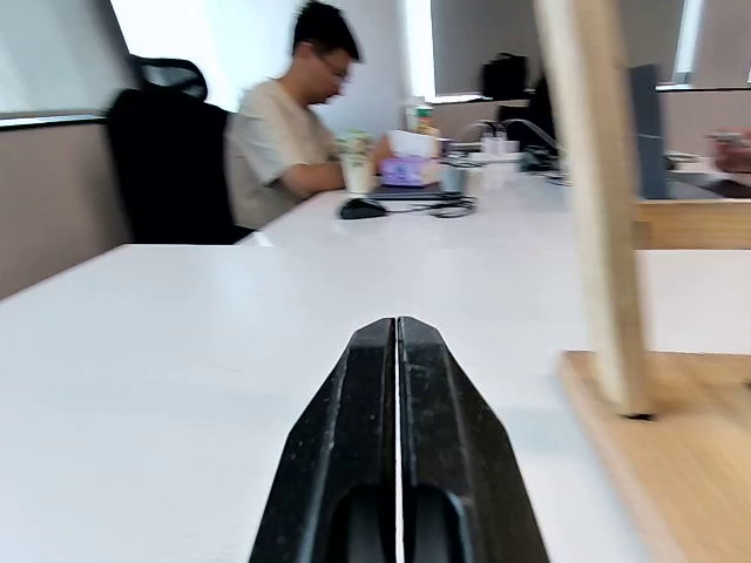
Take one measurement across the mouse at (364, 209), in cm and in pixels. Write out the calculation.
Physical size ≈ 9.7 cm
Edge pixels: (339, 209), (386, 209)
Size in pixels = 386 - 339 = 47 px
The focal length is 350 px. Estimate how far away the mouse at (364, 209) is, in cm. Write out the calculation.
Depth = focal length · physical size / size in pixels = 350 · 9.7 / 47 = 72.2 cm
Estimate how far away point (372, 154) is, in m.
0.909
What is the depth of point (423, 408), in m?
0.061
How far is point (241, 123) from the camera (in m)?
0.961
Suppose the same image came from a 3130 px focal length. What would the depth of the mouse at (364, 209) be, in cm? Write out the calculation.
Depth = focal length · physical size / size in pixels = 3130 · 9.7 / 47 = 646.0 cm
